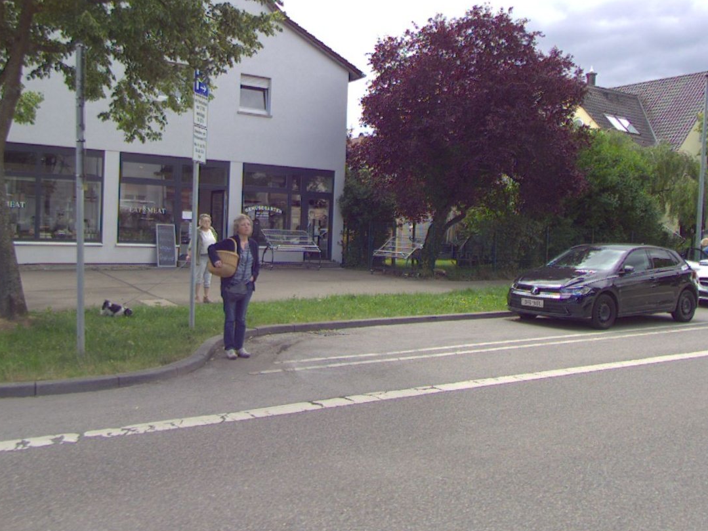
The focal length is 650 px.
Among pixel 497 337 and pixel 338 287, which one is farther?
pixel 338 287

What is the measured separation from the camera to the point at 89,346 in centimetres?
715

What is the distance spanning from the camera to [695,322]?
40.8ft

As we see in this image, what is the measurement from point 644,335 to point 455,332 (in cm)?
295

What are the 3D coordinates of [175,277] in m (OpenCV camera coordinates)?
(-4.03, 0.28, 14.22)

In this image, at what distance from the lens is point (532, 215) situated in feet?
75.8

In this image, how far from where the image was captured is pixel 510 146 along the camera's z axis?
707 inches

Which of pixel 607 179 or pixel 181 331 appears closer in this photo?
pixel 181 331

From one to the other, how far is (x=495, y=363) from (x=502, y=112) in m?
11.5

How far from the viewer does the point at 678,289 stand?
1346 centimetres

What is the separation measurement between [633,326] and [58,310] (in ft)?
31.0

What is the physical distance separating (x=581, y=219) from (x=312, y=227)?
9839mm

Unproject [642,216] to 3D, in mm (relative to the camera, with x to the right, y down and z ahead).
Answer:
(10465, -1782, 25267)

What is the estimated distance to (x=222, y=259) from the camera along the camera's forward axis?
7518mm

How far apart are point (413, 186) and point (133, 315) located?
13.4 m

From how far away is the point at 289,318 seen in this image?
10.3 metres

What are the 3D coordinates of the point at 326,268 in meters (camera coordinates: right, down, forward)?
(-0.83, 0.09, 18.59)

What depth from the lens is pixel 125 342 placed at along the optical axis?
753 centimetres

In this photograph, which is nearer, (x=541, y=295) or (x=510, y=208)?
(x=541, y=295)

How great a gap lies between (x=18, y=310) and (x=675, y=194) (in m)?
23.9

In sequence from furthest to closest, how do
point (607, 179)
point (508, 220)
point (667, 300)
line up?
1. point (607, 179)
2. point (508, 220)
3. point (667, 300)

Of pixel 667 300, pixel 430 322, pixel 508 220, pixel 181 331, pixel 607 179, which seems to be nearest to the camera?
pixel 181 331

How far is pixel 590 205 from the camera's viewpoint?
75.6 feet
